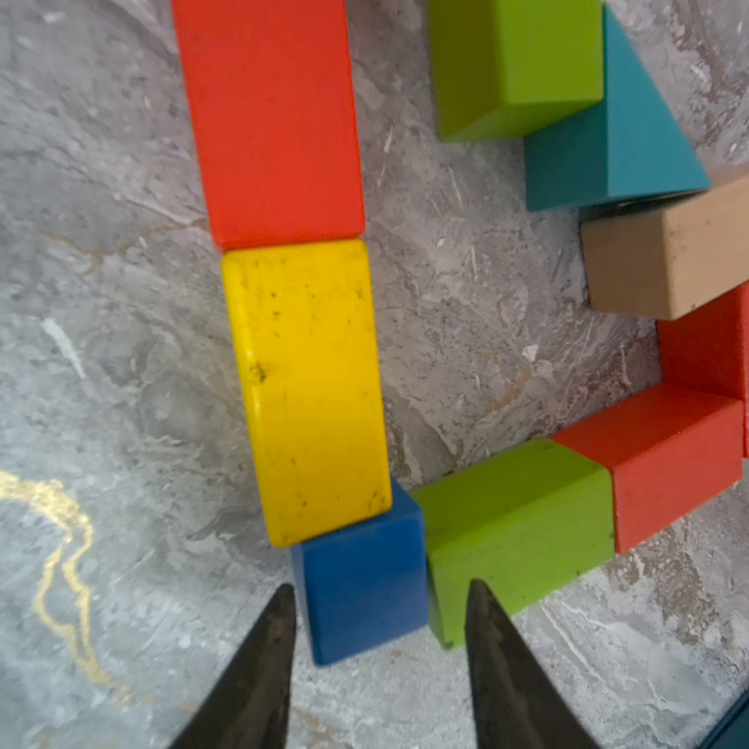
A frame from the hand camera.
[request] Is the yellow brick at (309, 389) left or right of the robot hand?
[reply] Looks like left.
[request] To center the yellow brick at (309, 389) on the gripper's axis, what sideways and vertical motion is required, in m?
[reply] Move 0.017 m left and 0.045 m up.
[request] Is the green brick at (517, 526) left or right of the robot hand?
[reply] Looks like right.
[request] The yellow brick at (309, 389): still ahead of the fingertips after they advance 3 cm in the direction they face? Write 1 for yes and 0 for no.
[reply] 0
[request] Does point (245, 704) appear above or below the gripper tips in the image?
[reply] In the image, point (245, 704) is below the gripper tips.
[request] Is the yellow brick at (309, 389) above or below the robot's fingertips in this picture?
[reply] The yellow brick at (309, 389) appears above the robot's fingertips in the picture.
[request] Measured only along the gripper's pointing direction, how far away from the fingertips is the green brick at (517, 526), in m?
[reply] 0.022 m forward.
